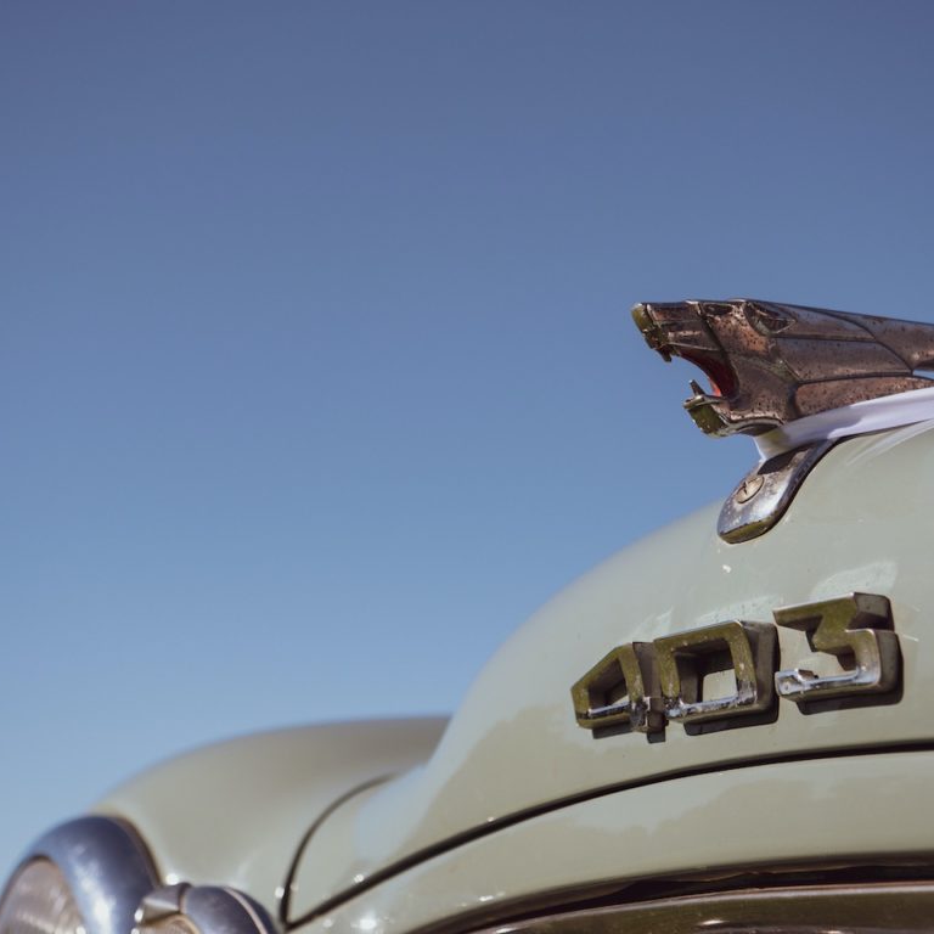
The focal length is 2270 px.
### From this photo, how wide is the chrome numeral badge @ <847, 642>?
4.9 cm

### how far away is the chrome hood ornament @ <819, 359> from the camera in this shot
96.9 cm

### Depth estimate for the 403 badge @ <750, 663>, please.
90.8 cm

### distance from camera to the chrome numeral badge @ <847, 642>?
87.5 cm

